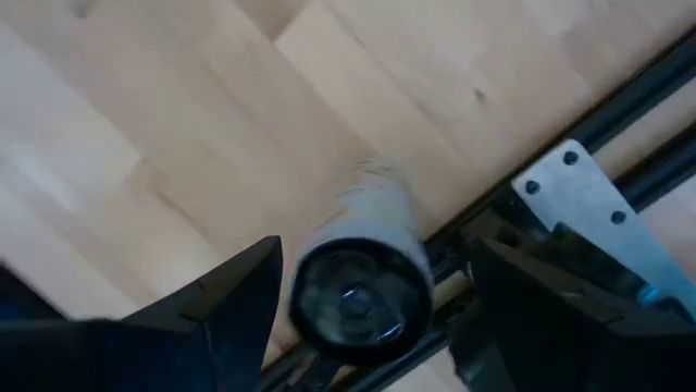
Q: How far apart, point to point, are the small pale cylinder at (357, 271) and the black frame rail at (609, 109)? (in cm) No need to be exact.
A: 22 centimetres
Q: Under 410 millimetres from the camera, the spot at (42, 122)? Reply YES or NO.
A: YES
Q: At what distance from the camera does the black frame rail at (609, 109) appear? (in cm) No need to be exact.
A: 23 centimetres
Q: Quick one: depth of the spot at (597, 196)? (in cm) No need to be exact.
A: 24 centimetres
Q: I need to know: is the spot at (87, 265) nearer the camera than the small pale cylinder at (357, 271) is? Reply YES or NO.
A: NO
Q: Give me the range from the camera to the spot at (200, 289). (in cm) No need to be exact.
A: 7 centimetres
